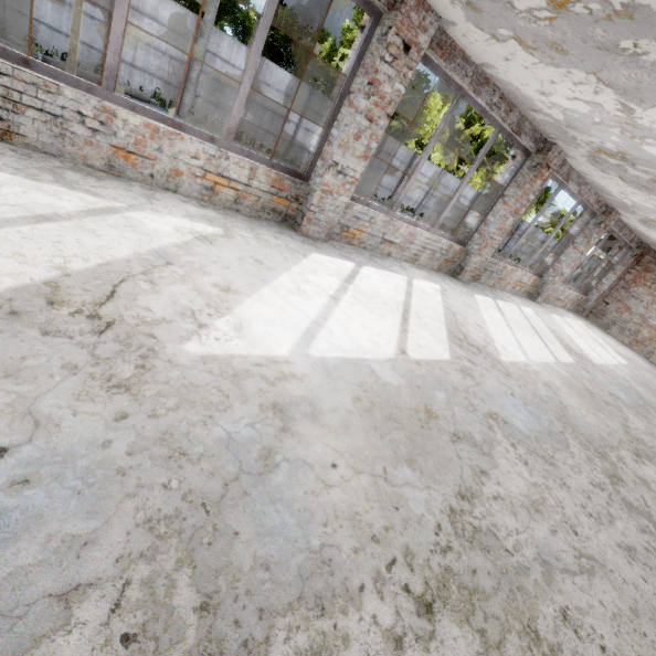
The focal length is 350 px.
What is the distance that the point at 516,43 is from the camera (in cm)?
392

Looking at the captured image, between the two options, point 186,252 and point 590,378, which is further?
point 590,378

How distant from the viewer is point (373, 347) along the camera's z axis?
140 inches

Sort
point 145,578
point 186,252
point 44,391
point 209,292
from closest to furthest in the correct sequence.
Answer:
point 145,578 < point 44,391 < point 209,292 < point 186,252

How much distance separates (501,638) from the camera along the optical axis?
68.7 inches

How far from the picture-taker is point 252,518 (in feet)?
5.37

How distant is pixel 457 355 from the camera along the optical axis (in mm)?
4447

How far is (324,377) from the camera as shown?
2.76 metres

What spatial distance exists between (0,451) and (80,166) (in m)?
3.52

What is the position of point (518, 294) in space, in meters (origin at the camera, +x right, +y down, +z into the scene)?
(5.76, -1.04, 10.67)

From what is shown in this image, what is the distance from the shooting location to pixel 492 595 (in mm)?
1910

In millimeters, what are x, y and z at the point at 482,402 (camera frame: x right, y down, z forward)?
(1597, 766, 3694)

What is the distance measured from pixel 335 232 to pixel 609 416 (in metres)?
5.03

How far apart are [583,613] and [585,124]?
5955mm

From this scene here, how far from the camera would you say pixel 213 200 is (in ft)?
15.3

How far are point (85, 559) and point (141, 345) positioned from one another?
1.18 meters

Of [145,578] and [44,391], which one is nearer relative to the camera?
[145,578]

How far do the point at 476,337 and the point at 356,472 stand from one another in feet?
12.9

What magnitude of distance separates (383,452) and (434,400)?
1.08 meters

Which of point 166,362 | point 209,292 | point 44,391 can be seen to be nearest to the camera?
point 44,391

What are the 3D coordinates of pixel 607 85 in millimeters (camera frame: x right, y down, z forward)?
(3006, -2609, 3728)

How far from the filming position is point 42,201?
113 inches

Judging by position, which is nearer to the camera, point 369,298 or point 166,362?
point 166,362
